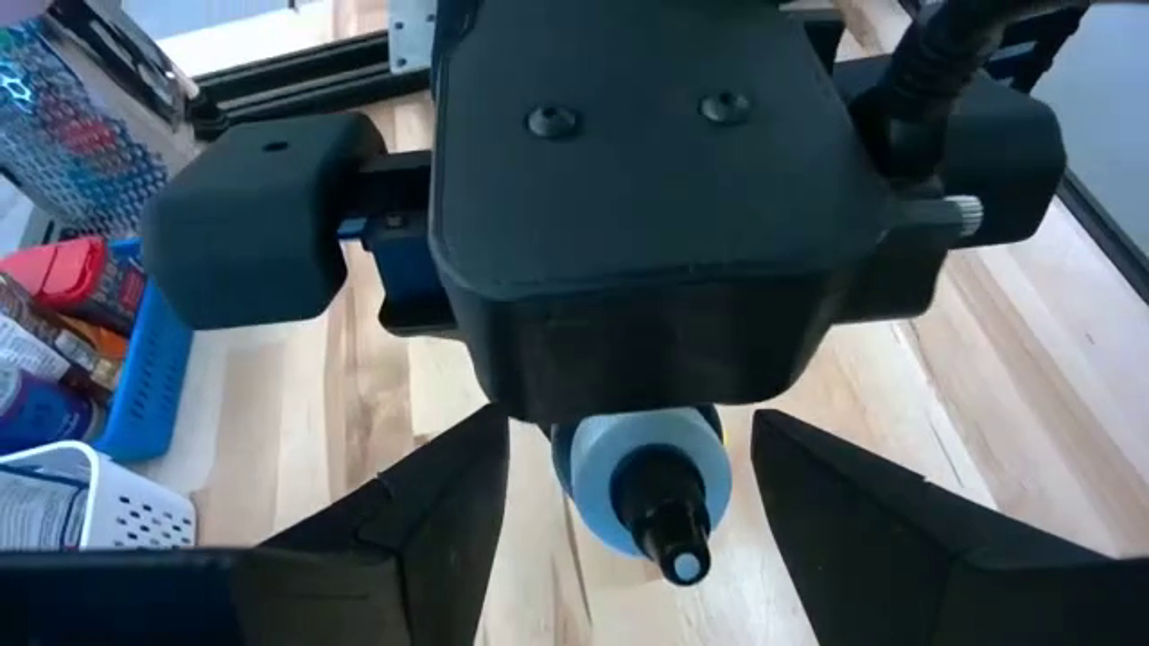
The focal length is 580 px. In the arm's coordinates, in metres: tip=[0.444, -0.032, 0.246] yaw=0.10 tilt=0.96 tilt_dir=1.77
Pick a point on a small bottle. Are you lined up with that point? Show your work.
Small bottle: at (49, 415)
Going straight down, the gripper lands at: (633, 429)
Gap right in the picture ≈ -0.352 m
Gap up in the picture ≈ 0.105 m
Picture right, in the arm's axes = (cos(yaw), sin(yaw)) = (cos(0.10), sin(0.10)) = (0.995, 0.100)
Picture up, in the arm's axes = (-sin(yaw), cos(yaw)) = (-0.100, 0.995)
Move = gap right · picture right + gap up · picture up = -0.352 · (0.995, 0.100) + 0.105 · (-0.100, 0.995) = (-0.361, 0.069) m
Goal = tip + move = (0.444, -0.032) + (-0.361, 0.069) = (0.083, 0.037) m
Distance to move = √((-0.361)² + 0.069²) = 0.368 m
Lined up (within 0.02 m)? 0.368 ≥ 0.02, so no
